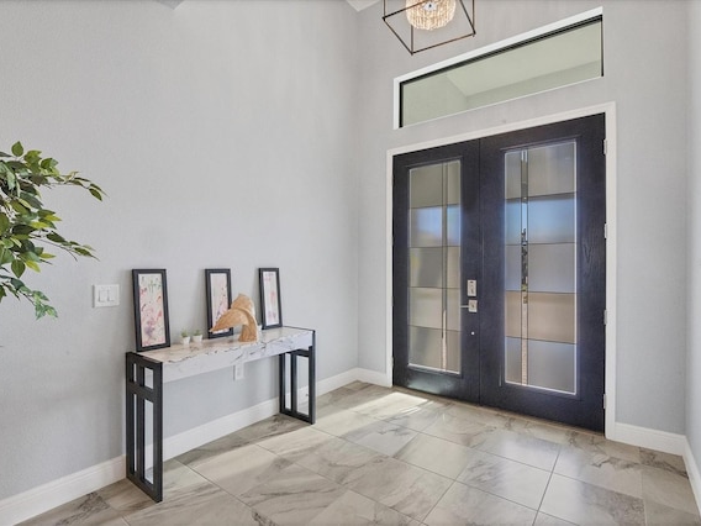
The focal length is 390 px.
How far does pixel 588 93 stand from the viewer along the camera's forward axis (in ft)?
9.54

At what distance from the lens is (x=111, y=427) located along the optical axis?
2.28 m

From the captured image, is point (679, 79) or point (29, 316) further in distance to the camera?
point (679, 79)

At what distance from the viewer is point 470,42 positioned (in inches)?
137

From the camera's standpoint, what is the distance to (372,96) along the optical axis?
4.14 m

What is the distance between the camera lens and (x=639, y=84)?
2704 millimetres

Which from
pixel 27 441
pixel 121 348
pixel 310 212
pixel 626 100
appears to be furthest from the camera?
pixel 310 212

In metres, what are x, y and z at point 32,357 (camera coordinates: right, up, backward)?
(-1.64, -0.49, -1.98)

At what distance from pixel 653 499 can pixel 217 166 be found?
11.1 ft

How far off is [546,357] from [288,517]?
228 centimetres

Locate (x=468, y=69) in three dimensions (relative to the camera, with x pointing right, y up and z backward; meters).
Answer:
(1.09, 1.79, -3.59)

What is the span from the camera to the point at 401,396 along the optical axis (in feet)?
12.1

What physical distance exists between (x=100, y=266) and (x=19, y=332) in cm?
49

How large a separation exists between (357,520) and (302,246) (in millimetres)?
2225

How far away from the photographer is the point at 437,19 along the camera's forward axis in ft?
7.50

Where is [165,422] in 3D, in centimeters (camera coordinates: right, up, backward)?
(-121, -105, -253)

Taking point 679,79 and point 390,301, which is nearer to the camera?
point 679,79

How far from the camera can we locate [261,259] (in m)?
3.17

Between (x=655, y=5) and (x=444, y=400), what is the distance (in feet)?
11.1

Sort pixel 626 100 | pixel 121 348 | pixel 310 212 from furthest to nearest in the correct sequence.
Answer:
pixel 310 212 → pixel 626 100 → pixel 121 348

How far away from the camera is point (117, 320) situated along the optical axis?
2310 millimetres

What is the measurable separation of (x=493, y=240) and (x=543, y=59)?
153 centimetres
